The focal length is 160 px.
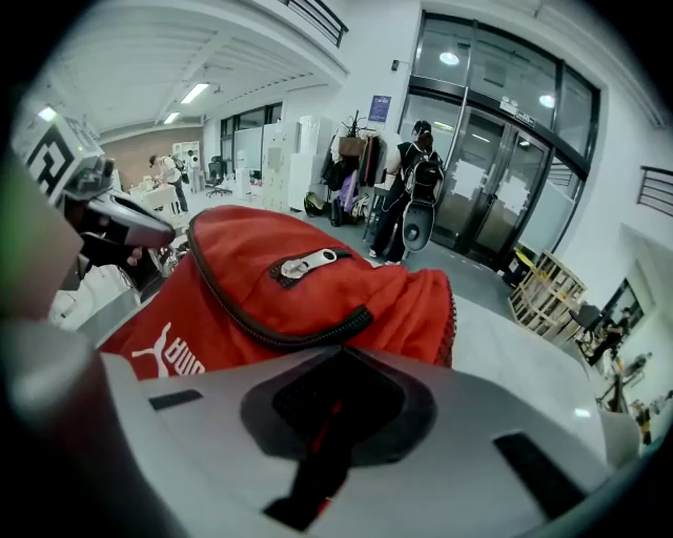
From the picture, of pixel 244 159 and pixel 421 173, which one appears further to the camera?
pixel 244 159

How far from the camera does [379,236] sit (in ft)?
5.54

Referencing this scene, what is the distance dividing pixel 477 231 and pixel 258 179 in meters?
5.07

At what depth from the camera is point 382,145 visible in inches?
75.35

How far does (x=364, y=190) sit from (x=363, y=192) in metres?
0.04

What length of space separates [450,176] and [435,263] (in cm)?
148.0

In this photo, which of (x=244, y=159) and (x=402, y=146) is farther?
(x=244, y=159)

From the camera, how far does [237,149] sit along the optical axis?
3.44 metres

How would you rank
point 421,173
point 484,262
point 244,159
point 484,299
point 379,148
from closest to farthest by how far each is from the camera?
point 421,173 < point 484,299 < point 379,148 < point 484,262 < point 244,159

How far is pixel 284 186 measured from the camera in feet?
8.85

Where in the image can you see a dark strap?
(314, 447)

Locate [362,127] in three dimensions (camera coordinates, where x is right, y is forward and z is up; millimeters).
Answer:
(293, 1957, 2155)

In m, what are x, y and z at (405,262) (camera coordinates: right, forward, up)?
(0.800, 1.961, 0.076)

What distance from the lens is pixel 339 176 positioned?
2.10 metres

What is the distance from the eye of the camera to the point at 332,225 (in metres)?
2.41

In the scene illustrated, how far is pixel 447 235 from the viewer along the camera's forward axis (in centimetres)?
253.9

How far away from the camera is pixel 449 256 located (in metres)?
2.35

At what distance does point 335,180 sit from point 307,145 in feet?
2.96
